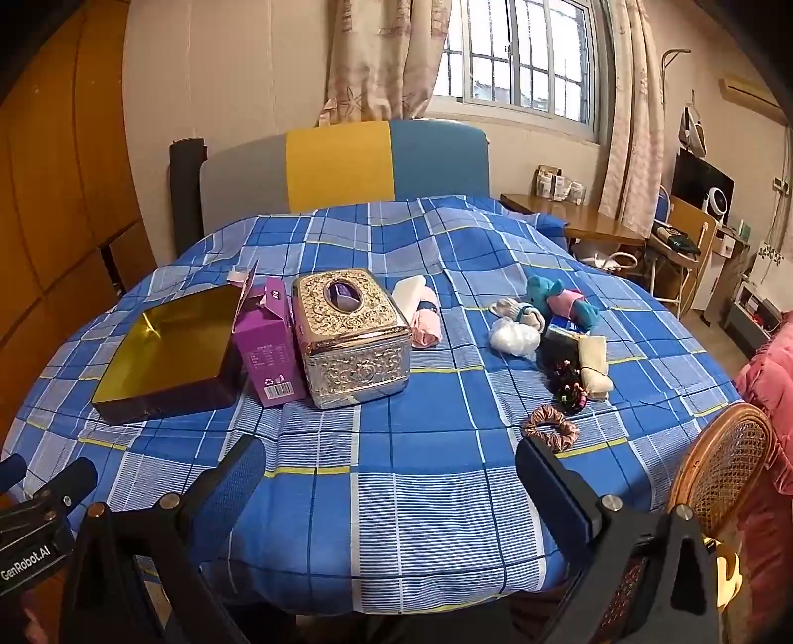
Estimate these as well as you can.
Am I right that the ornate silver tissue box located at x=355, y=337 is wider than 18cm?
nope
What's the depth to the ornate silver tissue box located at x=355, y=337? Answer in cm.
31.1cm
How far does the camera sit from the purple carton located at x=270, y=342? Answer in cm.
31.3cm
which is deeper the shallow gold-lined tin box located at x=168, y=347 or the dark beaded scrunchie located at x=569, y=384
the shallow gold-lined tin box
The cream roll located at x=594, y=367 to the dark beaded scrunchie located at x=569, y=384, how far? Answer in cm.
6.5cm
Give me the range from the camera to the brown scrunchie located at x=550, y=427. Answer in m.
0.327m
